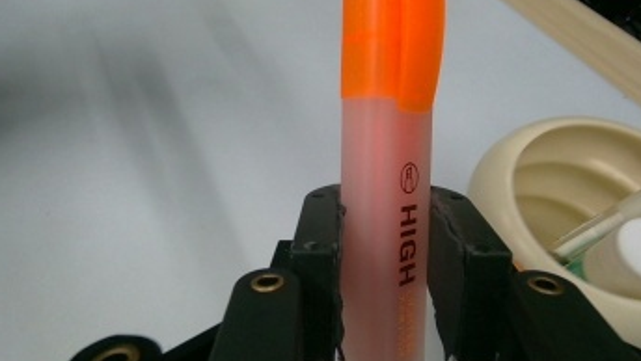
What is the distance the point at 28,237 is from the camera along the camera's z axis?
0.888 ft

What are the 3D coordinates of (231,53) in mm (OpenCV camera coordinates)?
(-77, -111, 360)

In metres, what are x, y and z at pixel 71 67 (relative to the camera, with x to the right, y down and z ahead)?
(-0.215, -0.097, 0.362)

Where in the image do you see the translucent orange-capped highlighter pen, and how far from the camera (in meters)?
[386, 244], 0.083 meters

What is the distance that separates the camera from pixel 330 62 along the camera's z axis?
1.133 feet

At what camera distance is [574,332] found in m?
0.053

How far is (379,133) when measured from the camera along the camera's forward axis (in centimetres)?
8.0

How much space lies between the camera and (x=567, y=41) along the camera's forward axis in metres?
0.369

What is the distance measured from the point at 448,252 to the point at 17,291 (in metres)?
0.275

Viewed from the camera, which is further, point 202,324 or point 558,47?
point 558,47

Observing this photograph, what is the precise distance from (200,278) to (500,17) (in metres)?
0.337

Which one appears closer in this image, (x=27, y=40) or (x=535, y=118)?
(x=535, y=118)

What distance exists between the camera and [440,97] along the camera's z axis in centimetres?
31.4

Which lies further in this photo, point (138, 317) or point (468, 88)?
point (468, 88)

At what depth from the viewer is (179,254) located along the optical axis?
10.09 inches

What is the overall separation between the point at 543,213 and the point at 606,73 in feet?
0.726

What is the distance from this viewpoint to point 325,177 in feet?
0.920

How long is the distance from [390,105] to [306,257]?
0.110 feet
